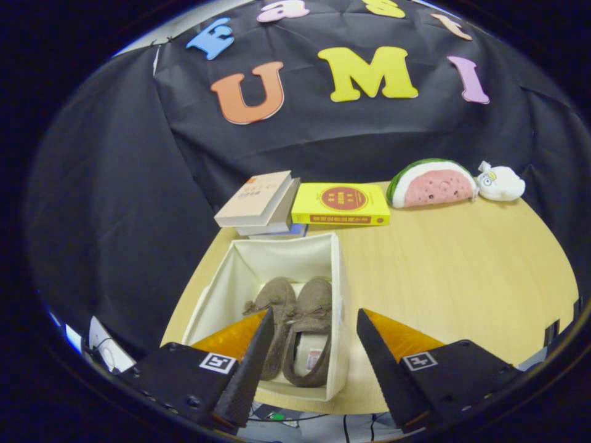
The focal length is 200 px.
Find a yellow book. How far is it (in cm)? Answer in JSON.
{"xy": [341, 203], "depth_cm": 55.2}
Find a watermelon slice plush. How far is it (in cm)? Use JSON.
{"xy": [433, 183], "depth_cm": 50.6}
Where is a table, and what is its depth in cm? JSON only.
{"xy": [463, 271], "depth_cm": 34.4}
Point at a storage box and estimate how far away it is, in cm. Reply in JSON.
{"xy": [214, 295], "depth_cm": 25.3}
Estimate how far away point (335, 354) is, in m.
0.145
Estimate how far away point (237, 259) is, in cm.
33.3
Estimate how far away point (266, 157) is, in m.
0.800
